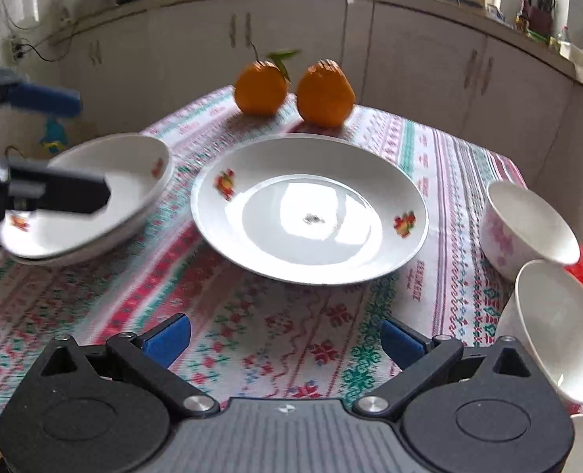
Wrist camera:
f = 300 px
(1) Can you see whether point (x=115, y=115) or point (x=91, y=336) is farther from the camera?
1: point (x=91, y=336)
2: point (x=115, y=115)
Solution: 2
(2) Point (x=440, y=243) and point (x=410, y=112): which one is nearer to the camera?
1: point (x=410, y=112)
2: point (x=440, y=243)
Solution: 2
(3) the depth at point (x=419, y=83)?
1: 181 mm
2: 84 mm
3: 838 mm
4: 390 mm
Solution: 3
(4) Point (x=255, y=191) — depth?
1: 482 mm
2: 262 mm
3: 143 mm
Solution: 2
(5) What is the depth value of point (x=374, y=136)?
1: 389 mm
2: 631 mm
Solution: 1
